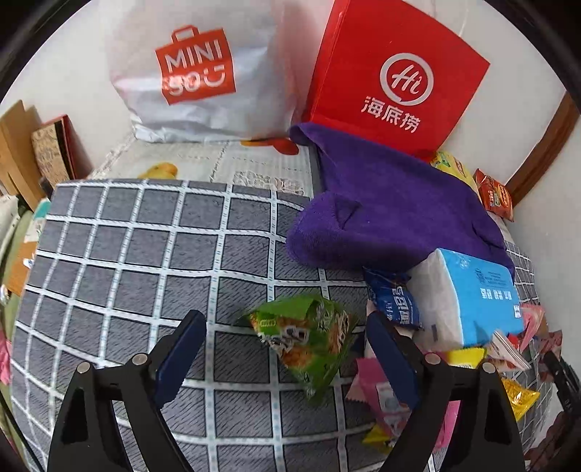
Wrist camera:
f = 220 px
1. Which one is more in the foreground, the grey checked cloth at (127, 261) or the green snack packet at (309, 337)?
The green snack packet.
2. Which one is more in the foreground, the blue packet at (393, 301) or pixel (362, 200)?
The blue packet at (393, 301).
3. Which one is more in the foreground, pixel (327, 342) or pixel (277, 168)?
Pixel (327, 342).
4. Which one is more in the foreground, pixel (203, 268) or pixel (228, 74)?
Pixel (203, 268).
5. Which one is more in the foreground, pixel (137, 209) or pixel (236, 134)?
Pixel (137, 209).
6. I want to know how far pixel (327, 342) is from the grey checked cloth at (127, 261). Use mm. No need to be exact. Spell it out.
One hundred fifty-seven millimetres.
7. How far is the green snack packet at (309, 337) to the blue packet at (393, 301) in mm? No need to be exact. Spell it out.
Eighty-three millimetres.
8. For the log: distance between pixel (137, 209) and pixel (203, 268) in mm? No need to be exact. Spell it out.
Eighty-eight millimetres.
